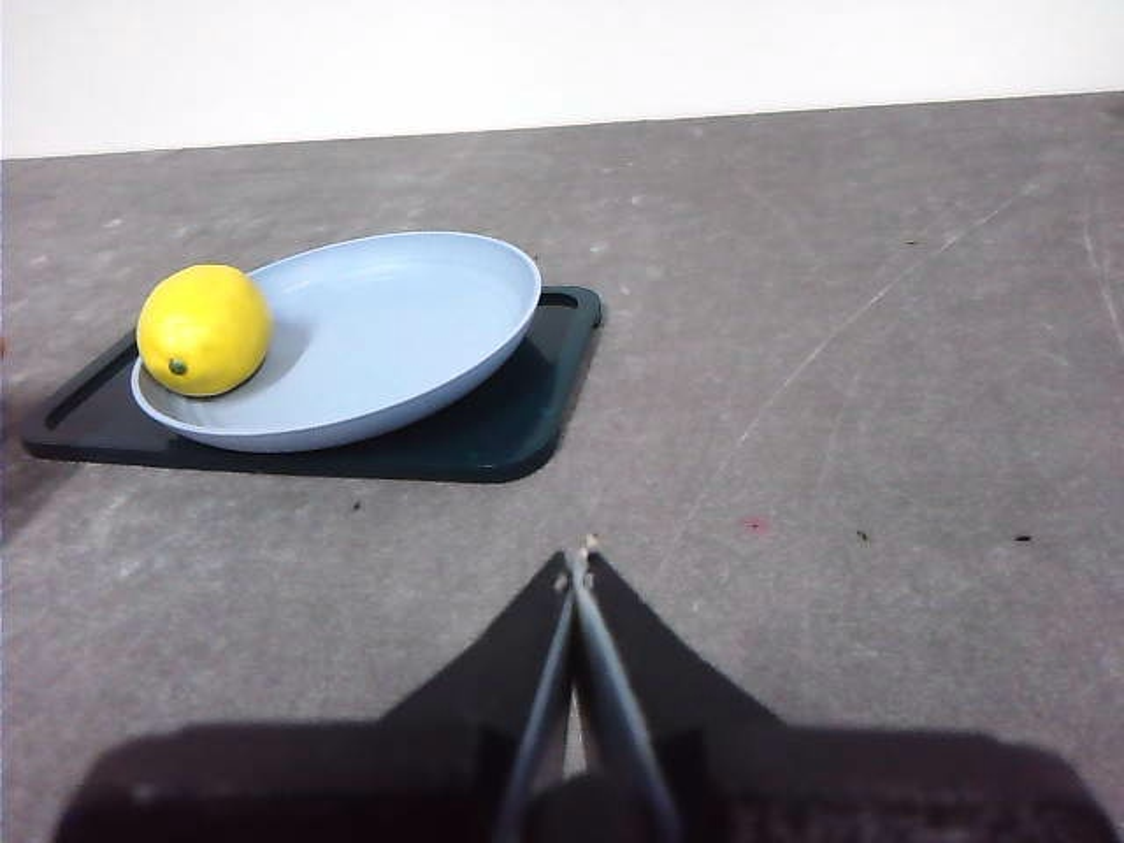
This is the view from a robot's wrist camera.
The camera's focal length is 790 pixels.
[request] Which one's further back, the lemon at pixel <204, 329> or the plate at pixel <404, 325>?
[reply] the plate
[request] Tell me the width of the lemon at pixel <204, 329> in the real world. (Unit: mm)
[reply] 62mm
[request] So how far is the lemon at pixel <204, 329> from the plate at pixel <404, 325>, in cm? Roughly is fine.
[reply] 10cm
